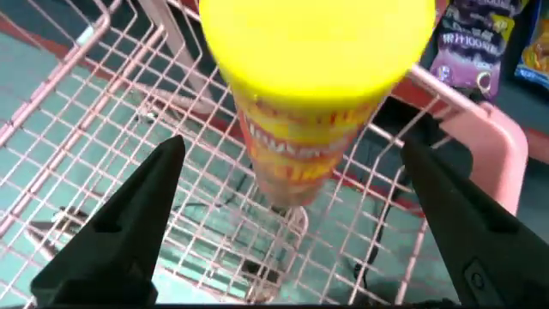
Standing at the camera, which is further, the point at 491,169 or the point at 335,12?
the point at 491,169

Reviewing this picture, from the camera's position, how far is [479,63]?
40.8cm

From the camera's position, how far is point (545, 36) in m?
0.417

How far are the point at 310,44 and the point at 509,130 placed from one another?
0.165 m

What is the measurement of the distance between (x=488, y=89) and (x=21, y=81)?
46.67 inches

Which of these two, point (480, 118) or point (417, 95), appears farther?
point (417, 95)

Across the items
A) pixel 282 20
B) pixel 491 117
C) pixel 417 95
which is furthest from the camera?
pixel 417 95

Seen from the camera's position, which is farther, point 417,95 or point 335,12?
point 417,95

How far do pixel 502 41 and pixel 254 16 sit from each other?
1.707 feet

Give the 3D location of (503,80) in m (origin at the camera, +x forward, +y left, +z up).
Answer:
(0.417, -0.348, 0.120)

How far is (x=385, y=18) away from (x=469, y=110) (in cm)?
13.1

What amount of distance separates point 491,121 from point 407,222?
2.509 ft

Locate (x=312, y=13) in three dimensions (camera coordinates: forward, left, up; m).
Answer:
(0.075, -0.010, 0.040)

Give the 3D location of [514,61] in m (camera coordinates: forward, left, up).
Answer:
(0.425, -0.371, 0.152)

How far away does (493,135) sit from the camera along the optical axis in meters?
0.173

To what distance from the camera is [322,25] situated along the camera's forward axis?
75mm

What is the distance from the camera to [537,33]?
42.0 cm

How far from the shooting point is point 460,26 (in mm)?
429

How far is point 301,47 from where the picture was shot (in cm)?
7.4

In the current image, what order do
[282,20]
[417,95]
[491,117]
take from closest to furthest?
[282,20]
[491,117]
[417,95]

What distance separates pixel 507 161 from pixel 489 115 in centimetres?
3.0

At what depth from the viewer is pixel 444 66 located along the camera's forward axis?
402 millimetres

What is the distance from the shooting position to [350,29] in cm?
7.5
